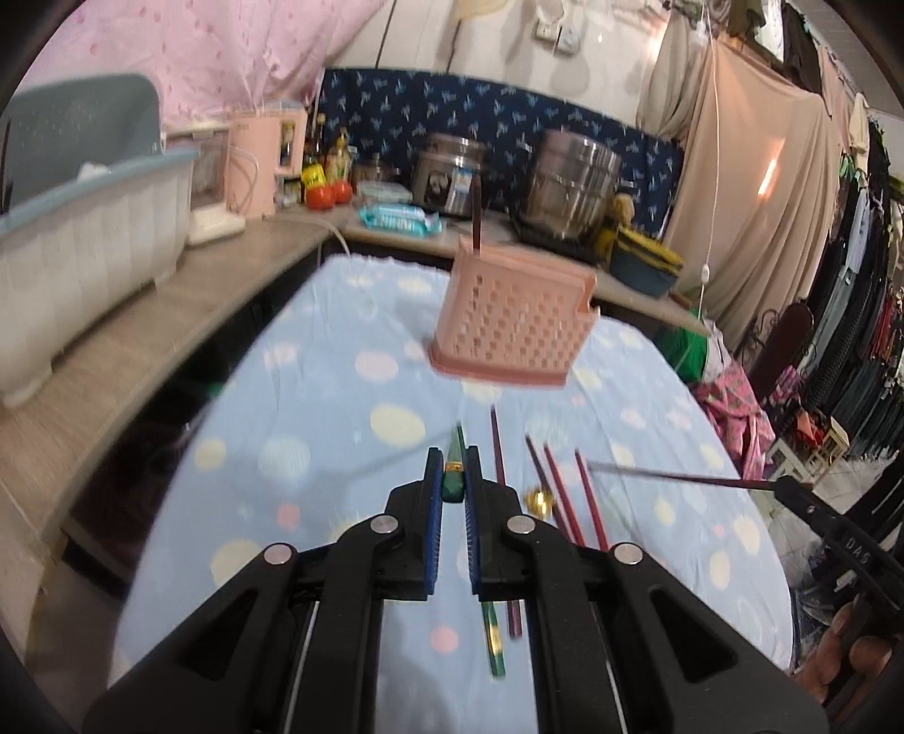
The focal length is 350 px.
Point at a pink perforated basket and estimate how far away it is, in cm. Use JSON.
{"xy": [516, 317], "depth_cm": 37.0}
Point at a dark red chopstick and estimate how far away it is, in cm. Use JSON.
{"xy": [513, 610], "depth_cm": 20.0}
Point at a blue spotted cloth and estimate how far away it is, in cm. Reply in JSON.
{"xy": [334, 409], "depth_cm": 31.6}
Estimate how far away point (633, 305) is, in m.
0.803
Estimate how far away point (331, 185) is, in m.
0.886
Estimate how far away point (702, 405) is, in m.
0.961
